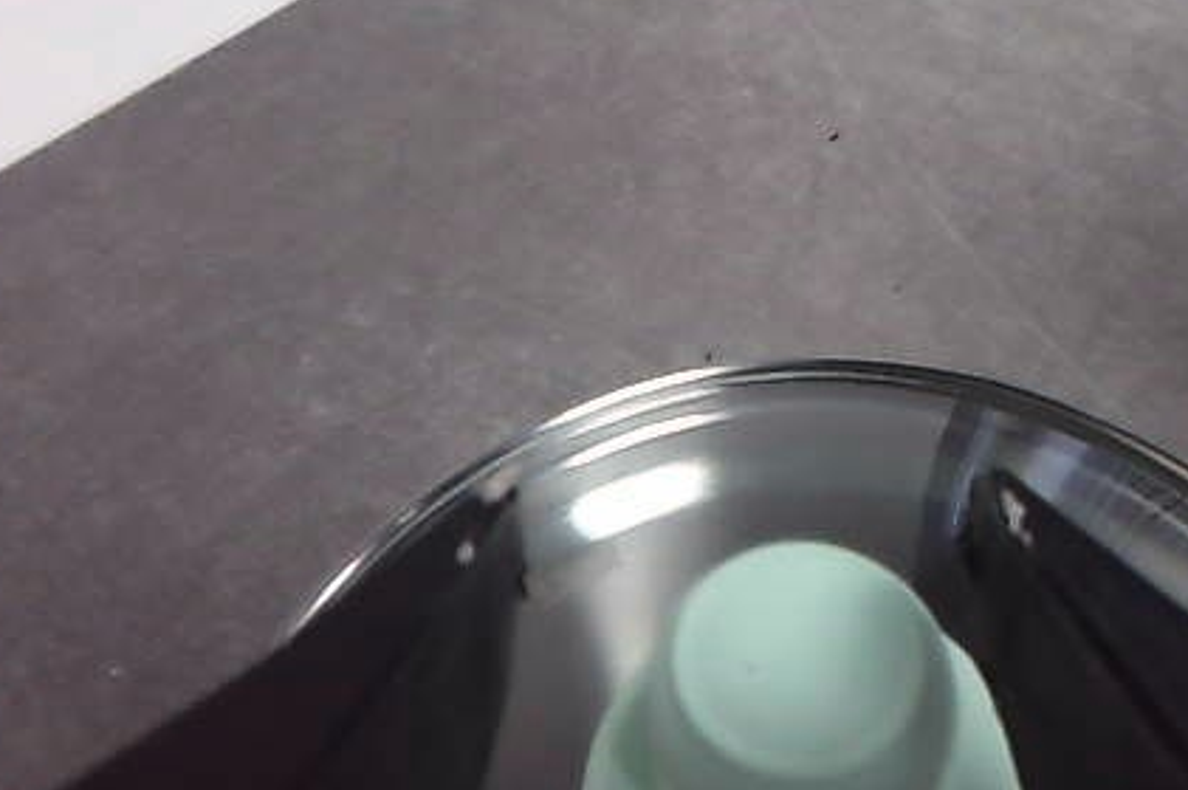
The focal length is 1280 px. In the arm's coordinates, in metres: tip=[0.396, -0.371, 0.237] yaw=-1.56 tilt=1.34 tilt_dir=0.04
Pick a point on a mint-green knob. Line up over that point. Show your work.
Mint-green knob: pixel (802, 732)
Where the gripper would land: (777, 627)
Error right in the picture ≈ 0.002 m
Error up in the picture ≈ -0.010 m
Picture right, in the arm's axes = (cos(yaw), sin(yaw)) = (cos(-1.56), sin(-1.56)) = (0.011, -1.000)
Picture up, in the arm's axes = (-sin(yaw), cos(yaw)) = (1.000, 0.011)
Move = error right * picture right + error up * picture up = 0.002 * (0.011, -1.000) + (-0.010) * (1.000, 0.011) = (-0.010, -0.002) m
Target = tip + move = (0.396, -0.371) + (-0.010, -0.002) = (0.386, -0.373) m
Distance to move = sqrt((-0.010)^2 + (-0.002)^2) = 0.010 m
Already lined up (within 0.02 m)? 0.010 < 0.02, so yes
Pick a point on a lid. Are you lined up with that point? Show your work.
Lid: pixel (571, 540)
Where the gripper would land: (777, 627)
Error right in the picture ≈ -0.038 m
Error up in the picture ≈ 0.059 m
Picture right, in the arm's axes = (cos(yaw), sin(yaw)) = (cos(-1.56), sin(-1.56)) = (0.011, -1.000)
Picture up, in the arm's axes = (-sin(yaw), cos(yaw)) = (1.000, 0.011)
Move = error right * picture right + error up * picture up = -0.038 * (0.011, -1.000) + 0.059 * (1.000, 0.011) = (0.059, 0.039) m
Target = tip + move = (0.396, -0.371) + (0.059, 0.039) = (0.455, -0.332) m
Distance to move = sqrt(0.059^2 + 0.039^2) = 0.071 m
Lined up (within 0.02 m)? 0.071 >= 0.02, so no
